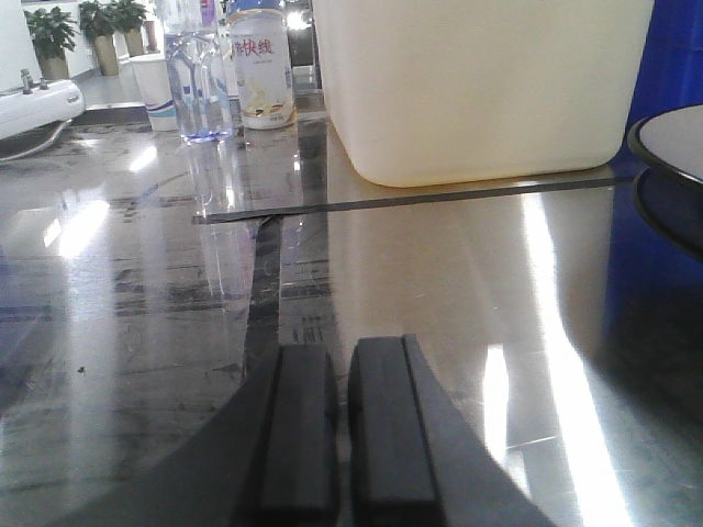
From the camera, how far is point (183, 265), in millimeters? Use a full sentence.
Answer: Seen from the camera, point (183, 265) lies at a depth of 326 mm.
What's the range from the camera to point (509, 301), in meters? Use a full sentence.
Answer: Point (509, 301) is at a depth of 0.268 m.
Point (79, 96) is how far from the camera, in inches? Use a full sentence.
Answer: In camera coordinates, point (79, 96) has a depth of 24.2 in.
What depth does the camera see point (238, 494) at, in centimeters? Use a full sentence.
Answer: The z-distance from the camera to point (238, 494) is 6.6 cm.
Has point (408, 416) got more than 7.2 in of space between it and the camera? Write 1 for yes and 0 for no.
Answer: 0
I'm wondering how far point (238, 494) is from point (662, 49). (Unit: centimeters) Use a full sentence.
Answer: The straight-line distance between point (662, 49) and point (238, 494) is 52.9 cm.
